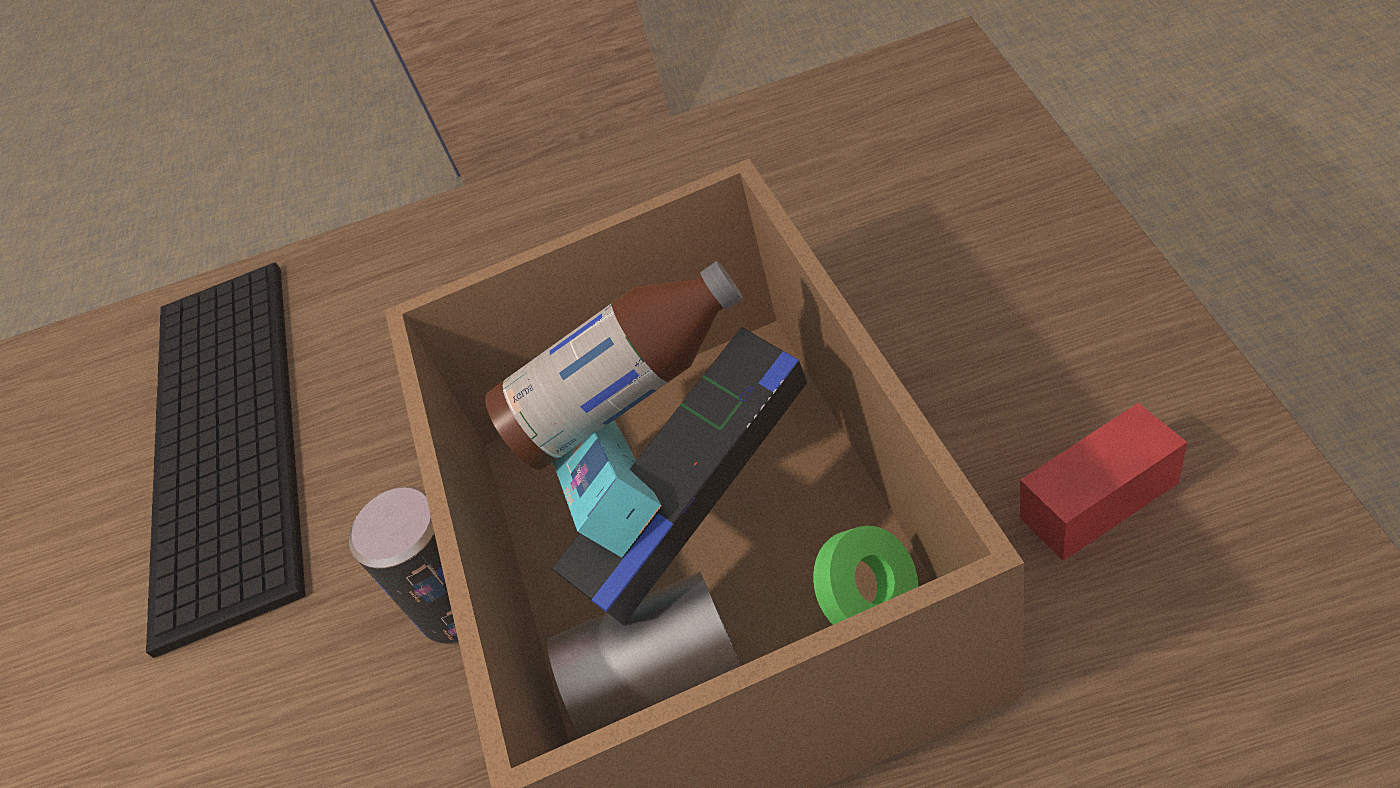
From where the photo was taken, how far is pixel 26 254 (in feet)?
8.31

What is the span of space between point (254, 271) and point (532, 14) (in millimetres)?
1033

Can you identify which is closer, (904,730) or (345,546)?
(904,730)

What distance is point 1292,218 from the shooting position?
1751mm

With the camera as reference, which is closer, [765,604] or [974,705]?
[974,705]

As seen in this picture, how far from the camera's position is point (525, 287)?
0.83 m

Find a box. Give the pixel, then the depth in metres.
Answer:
(606, 490), 0.647 metres

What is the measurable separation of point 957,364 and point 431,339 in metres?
0.42

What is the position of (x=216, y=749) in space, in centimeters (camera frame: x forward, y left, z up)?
(80.3, 36.0, -26.5)

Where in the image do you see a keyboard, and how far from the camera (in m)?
(223, 464), 0.967 m

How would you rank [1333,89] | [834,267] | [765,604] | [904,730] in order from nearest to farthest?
[904,730], [765,604], [834,267], [1333,89]

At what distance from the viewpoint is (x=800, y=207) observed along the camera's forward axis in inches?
40.86

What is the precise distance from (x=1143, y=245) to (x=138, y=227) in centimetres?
232.3

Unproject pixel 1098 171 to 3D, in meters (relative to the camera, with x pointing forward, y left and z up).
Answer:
(1.917, -0.708, 0.396)

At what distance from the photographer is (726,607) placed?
77.9cm

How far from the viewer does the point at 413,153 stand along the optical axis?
2439 mm

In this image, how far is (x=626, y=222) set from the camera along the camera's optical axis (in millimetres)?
817

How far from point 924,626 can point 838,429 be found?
0.969ft

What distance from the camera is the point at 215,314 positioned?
111.1 cm
